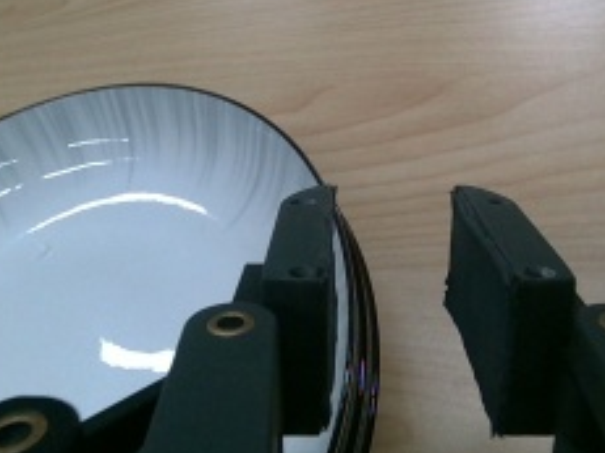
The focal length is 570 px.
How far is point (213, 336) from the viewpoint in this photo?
6.8cm

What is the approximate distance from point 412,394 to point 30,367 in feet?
0.384

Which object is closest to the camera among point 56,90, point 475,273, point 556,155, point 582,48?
point 475,273

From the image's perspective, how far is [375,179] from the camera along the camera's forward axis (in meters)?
0.199

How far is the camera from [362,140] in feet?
0.693

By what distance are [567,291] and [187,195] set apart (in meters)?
0.139

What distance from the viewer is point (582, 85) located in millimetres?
194

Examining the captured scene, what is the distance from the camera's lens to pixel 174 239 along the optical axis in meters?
0.186

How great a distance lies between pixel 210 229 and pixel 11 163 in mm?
75

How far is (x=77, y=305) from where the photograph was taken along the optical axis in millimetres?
189

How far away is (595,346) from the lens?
2.47 inches

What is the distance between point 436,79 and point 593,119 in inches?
2.38

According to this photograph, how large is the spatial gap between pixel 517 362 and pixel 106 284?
14.8cm

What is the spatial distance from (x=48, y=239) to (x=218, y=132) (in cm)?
7.3

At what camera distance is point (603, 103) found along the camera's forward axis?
18.6 centimetres

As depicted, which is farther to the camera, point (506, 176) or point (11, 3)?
point (11, 3)

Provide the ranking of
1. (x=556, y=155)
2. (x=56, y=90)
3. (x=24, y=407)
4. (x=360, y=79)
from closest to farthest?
(x=24, y=407) → (x=556, y=155) → (x=360, y=79) → (x=56, y=90)

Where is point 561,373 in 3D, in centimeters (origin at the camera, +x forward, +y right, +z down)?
(7.2, 3.4, 1.9)

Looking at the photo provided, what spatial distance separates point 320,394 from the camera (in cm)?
7.6

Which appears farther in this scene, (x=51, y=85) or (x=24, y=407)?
(x=51, y=85)

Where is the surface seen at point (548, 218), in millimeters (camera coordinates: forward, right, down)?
(169, 76, -2)

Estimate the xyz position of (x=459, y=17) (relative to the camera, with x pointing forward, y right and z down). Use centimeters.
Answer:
(23.3, 6.7, -8.9)

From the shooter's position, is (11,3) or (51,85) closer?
(51,85)
